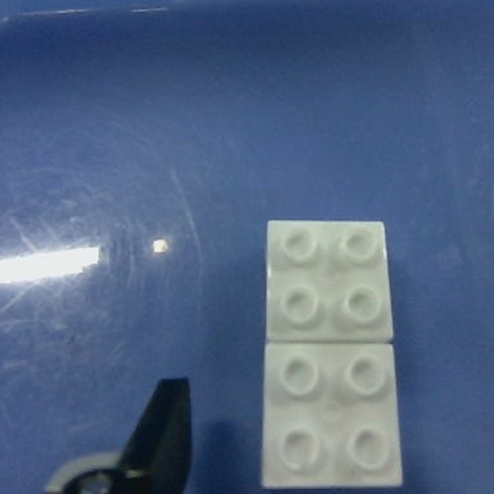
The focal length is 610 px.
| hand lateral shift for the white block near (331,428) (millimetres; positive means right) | -5 |
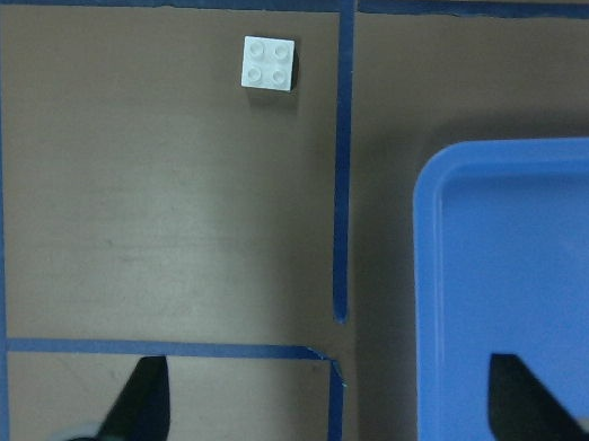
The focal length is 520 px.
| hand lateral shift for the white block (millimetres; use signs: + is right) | -29 |
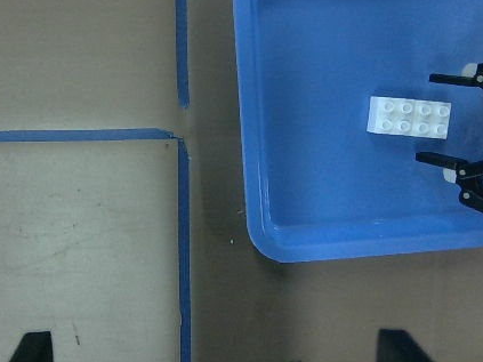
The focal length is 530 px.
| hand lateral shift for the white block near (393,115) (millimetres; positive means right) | 175 |
